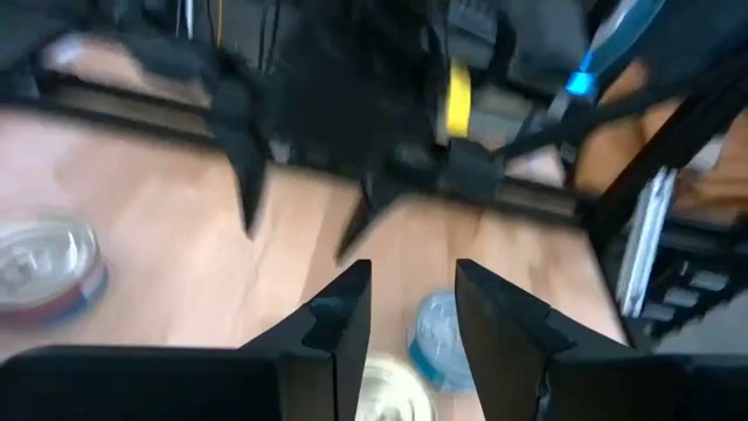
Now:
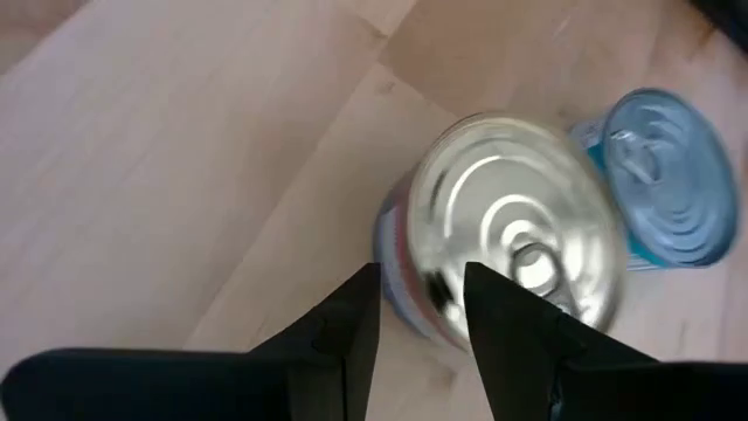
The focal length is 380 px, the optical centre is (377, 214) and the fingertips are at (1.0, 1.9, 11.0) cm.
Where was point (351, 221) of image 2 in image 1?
out of view
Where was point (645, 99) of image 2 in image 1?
[435, 299]
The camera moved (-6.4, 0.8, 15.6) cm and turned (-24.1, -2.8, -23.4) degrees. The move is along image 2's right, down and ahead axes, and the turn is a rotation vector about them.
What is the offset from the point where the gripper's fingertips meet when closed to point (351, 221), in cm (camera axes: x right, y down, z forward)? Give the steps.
Match in image 1: out of view, so can't triangulate
Depth ≈ 14.9 cm
Right of the camera = (x - centre x) · depth / focal length = (351 - 377) · 14.9 / 380 = -1.0 cm
Down from the camera = (y - centre y) · depth / focal length = (221 - 214) · 14.9 / 380 = 0.3 cm
Offset = (right, down, depth) - fingertips = (-1.0, 0.3, 14.9) - (1.0, 1.9, 11.0) = (-2.0, -1.6, 3.9) cm
Between the fingers? no
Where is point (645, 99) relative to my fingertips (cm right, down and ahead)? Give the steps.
Match in image 1: (435, 299)
Lens distortion: small
Corrected for the turn = (435, 299) rotated by (24.1, 2.8, 23.4) degrees = (447, 161)
Parallax in x = 447 - 645 = -198 px
Pixels from centre = 447 - 377 = 70 px
Depth = (focal length · move right - pixels from centre · move ahead) / parallax = (380 · (-6.4) - 70 · 15.6) / (-198) = (-2432 - 1092) / (-198) = -3524 / (-198) = 17.8 cm
Right of the camera ≈ 12.8 cm
Down from the camera ≈ -5.5 cm
Offset = (right, down, depth) - fingertips = (12.8, -5.5, 17.8) - (1.0, 1.9, 11.0) = (11.8, -7.4, 6.8) cm
Between the fingers? no
